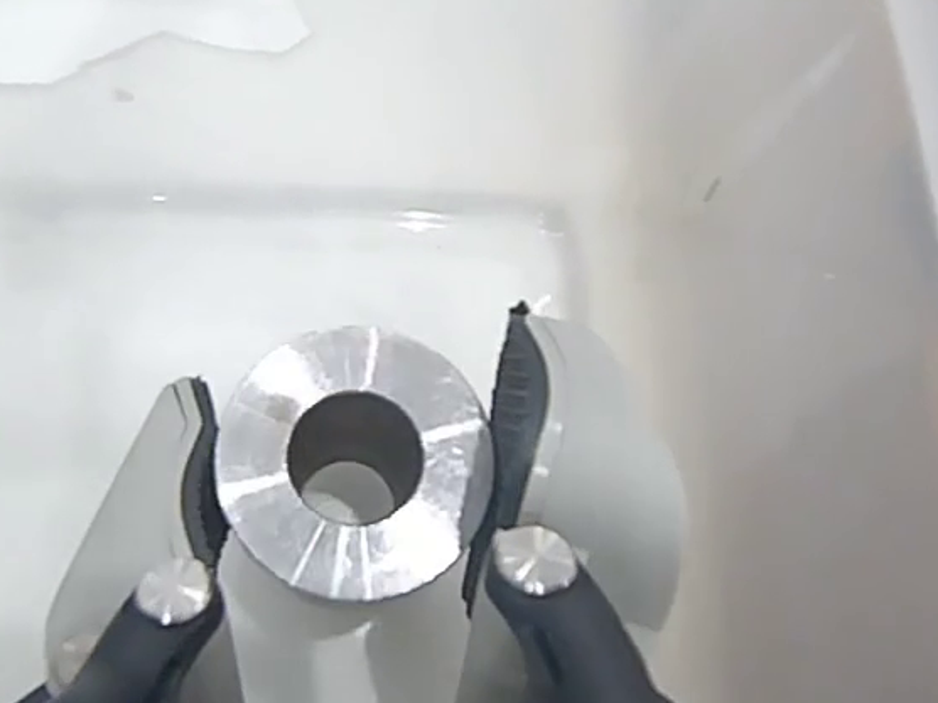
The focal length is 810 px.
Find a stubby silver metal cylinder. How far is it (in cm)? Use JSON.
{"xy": [353, 418], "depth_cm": 11.8}
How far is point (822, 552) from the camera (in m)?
0.093
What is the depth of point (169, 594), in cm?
8.6
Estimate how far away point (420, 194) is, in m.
0.178
